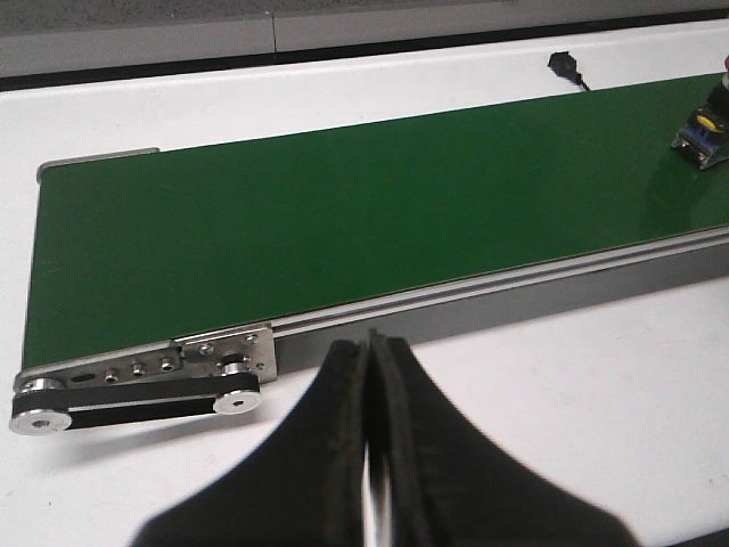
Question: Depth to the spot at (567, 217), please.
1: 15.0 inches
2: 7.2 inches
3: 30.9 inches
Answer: 1

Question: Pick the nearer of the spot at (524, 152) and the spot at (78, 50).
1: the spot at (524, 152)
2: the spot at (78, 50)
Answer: 1

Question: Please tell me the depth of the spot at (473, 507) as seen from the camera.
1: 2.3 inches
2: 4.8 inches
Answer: 1

